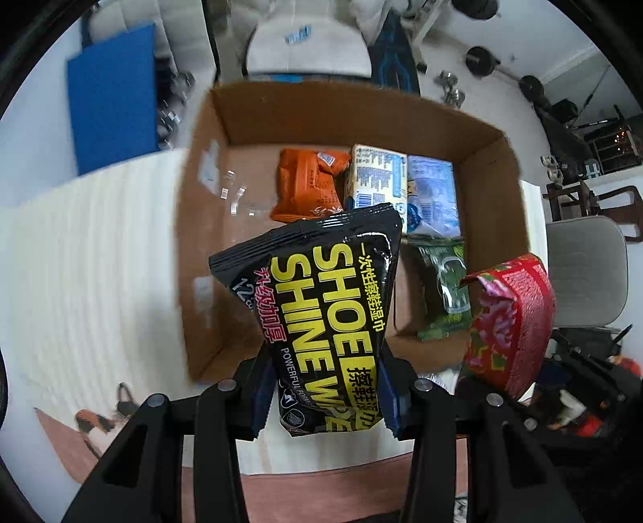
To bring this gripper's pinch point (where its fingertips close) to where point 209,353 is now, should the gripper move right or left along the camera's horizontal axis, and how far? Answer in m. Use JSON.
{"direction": "left", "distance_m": 0.093}

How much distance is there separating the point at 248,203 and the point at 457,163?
26.2 centimetres

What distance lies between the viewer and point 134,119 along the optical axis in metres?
0.407

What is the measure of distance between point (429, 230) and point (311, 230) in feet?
0.582

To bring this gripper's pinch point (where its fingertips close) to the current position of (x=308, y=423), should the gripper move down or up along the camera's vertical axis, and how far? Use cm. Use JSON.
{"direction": "down", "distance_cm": 3.6}

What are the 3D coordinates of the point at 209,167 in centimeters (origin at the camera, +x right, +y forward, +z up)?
(-9.7, 19.3, 9.9)

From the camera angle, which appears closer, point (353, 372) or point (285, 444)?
point (353, 372)

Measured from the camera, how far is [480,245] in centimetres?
24.3

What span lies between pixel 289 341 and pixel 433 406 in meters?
0.058

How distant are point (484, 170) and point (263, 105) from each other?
249mm

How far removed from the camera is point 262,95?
0.169 m

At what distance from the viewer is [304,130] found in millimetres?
222

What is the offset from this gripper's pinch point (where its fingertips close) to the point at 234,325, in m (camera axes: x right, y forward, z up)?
(-0.083, 0.108, -0.014)

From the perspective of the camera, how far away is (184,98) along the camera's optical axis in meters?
0.481

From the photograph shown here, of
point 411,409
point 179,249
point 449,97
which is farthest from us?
point 449,97

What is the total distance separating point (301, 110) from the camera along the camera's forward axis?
192 millimetres

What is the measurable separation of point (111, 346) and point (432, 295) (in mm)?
388

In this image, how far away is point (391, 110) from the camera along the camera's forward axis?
18.8 centimetres

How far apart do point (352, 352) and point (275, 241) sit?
0.167ft

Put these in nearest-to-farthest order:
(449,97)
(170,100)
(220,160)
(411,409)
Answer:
(411,409) → (220,160) → (170,100) → (449,97)

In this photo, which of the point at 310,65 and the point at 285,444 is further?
the point at 310,65

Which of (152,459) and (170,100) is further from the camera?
(170,100)

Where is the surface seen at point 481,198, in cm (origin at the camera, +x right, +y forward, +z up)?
(19.3, 23.4, 9.3)

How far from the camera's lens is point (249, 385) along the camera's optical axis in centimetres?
8.1

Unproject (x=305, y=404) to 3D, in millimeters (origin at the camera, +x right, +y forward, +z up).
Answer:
(-5, 104, -59)

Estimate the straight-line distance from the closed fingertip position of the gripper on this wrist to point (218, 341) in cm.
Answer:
13.1

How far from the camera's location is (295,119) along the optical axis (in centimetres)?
20.5
